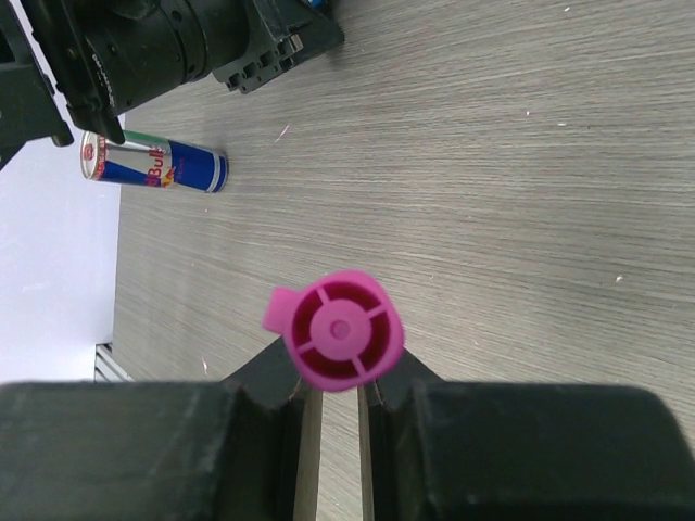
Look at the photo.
The Red Bull can near x=152, y=165 appears at a camera distance of 413 mm.
Of the spot at x=243, y=66 and the spot at x=101, y=356, the one sitting further away is the spot at x=101, y=356.
In this photo, of the spot at x=590, y=230 and the spot at x=308, y=335, the one closer to the camera is the spot at x=308, y=335.
